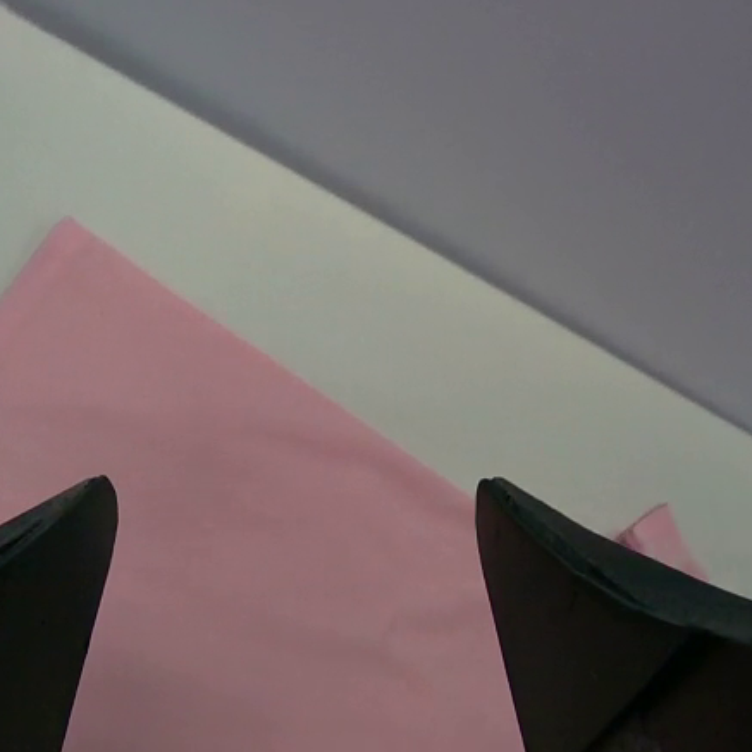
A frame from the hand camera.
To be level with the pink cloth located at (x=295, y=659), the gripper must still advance 1.6 in.
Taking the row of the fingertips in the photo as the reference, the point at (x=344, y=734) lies below it.
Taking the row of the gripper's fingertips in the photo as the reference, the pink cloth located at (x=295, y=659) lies below it.
